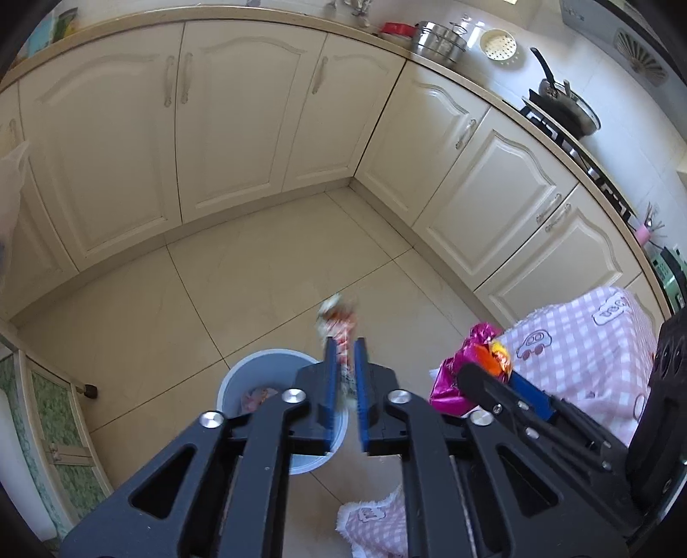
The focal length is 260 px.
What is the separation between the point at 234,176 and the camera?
2.638 ft

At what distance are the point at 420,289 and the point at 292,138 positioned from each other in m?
0.78

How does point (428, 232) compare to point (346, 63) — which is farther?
point (428, 232)

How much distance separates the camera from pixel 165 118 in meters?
0.46

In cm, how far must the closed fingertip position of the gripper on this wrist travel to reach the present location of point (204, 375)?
68.0

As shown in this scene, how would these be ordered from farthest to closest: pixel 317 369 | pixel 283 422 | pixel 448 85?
pixel 448 85 → pixel 317 369 → pixel 283 422

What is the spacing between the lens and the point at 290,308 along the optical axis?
2.796 feet

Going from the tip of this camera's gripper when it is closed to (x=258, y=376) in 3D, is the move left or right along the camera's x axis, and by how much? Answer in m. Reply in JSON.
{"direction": "left", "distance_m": 0.190}

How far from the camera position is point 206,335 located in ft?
2.31

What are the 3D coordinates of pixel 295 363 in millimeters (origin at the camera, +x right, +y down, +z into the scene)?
(-98, 171, 518)

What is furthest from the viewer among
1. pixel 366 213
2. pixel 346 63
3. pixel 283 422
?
pixel 366 213

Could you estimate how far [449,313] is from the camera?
3.508 feet

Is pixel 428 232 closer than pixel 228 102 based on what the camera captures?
No

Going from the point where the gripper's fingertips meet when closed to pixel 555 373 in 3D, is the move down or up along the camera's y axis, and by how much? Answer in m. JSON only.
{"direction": "down", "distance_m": 0.083}

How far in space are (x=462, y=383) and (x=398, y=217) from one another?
1.16 meters

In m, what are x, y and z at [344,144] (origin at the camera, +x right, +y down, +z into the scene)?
(0.003, -0.584, 1.041)

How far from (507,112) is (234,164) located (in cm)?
94.6

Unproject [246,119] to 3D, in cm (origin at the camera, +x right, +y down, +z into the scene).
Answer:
(-28.9, -47.8, 64.9)

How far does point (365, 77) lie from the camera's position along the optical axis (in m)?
0.77

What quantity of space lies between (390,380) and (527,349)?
35.4 centimetres

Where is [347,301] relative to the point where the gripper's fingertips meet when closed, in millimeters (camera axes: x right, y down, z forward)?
(15, 44, 808)

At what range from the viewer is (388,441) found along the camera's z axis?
62 millimetres

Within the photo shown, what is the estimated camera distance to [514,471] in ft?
0.14

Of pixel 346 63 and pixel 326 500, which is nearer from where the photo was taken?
pixel 326 500

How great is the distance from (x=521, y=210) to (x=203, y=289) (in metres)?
1.13

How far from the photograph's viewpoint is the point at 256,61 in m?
0.50

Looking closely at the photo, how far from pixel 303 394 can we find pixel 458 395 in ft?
0.36
